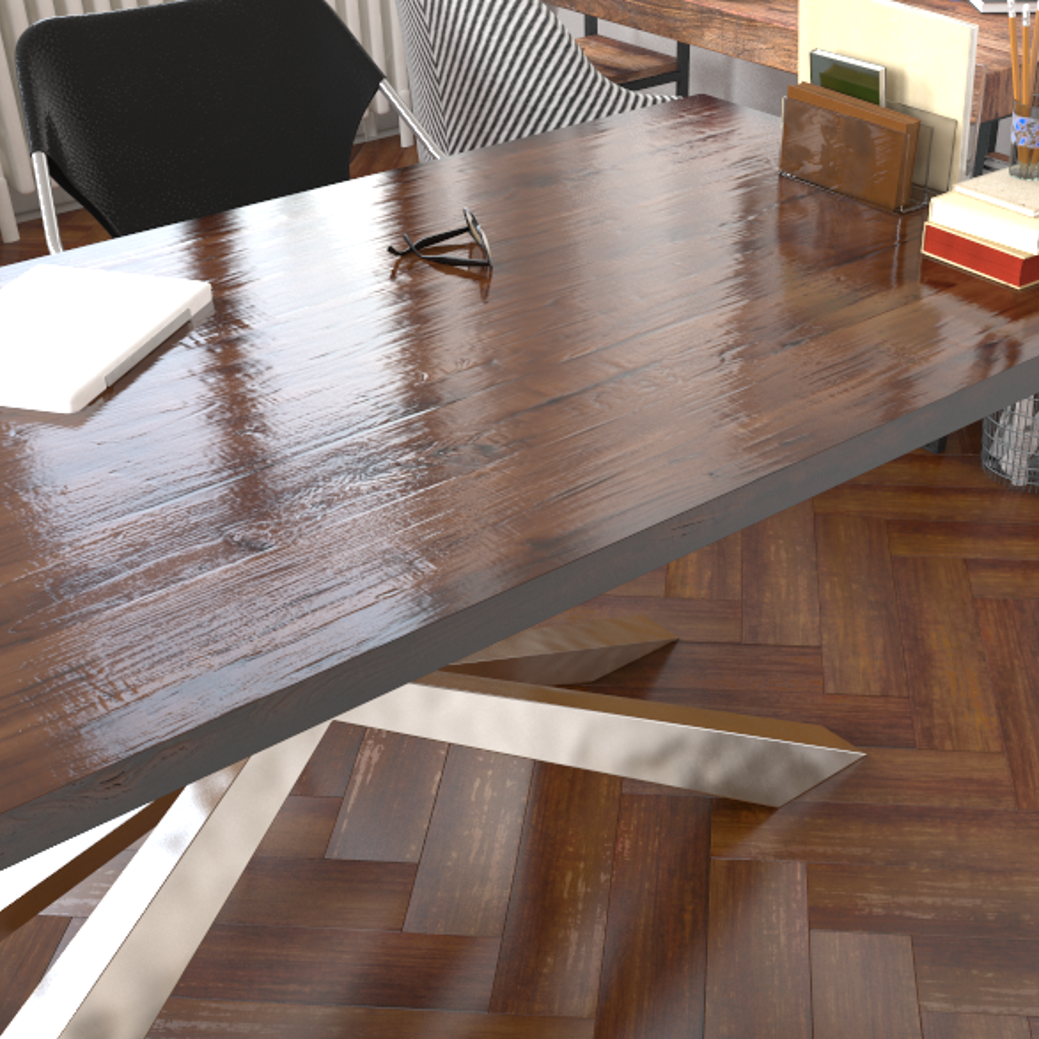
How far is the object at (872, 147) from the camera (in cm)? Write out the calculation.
Edge pixels: (780, 143), (945, 188)
Actual span ~ 23.5 cm
Span in the image = sqrt((945 - 780)**2 + (188 - 143)**2) = 171 px
Focal length ~ 1570 px
Depth = focal length * actual span / span in the image = 1570 * 23.5 / 171 = 215.8 cm
